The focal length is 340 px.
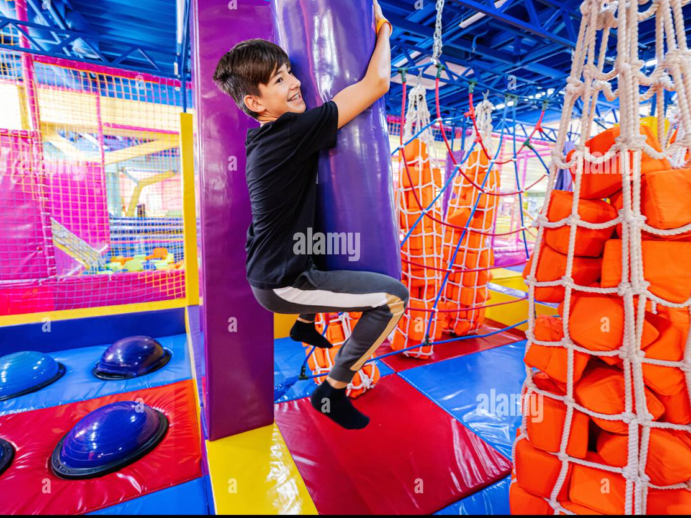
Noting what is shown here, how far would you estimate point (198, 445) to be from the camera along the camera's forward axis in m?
1.97

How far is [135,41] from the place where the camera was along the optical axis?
613 centimetres

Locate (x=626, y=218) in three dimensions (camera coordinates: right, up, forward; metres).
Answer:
(0.81, 0.11, 1.05)

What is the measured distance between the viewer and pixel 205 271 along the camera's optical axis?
1549 millimetres

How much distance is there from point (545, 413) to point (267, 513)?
40.5 inches

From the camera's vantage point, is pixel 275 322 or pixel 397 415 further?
pixel 275 322

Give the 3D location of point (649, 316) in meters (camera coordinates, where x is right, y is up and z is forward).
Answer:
(1.00, -0.19, 1.19)

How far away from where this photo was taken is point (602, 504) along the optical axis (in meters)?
1.07

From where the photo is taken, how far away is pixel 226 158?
1.54 meters

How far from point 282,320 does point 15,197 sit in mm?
3553

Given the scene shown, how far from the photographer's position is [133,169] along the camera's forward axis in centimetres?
853

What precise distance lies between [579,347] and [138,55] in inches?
330

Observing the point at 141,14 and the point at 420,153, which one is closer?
the point at 420,153

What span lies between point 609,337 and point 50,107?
9.44 metres

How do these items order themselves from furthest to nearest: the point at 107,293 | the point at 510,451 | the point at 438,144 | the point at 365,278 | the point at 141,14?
the point at 438,144 > the point at 141,14 > the point at 107,293 > the point at 510,451 > the point at 365,278

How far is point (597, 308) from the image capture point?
43.5 inches

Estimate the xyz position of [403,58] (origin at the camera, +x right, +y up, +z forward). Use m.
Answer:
(0.98, 3.44, 6.14)

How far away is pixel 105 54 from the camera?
251 inches

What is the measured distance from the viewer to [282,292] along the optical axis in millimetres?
1097

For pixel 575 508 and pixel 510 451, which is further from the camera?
pixel 510 451

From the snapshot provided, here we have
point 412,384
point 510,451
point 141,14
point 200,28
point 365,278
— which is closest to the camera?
point 365,278

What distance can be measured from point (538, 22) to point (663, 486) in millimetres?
5159
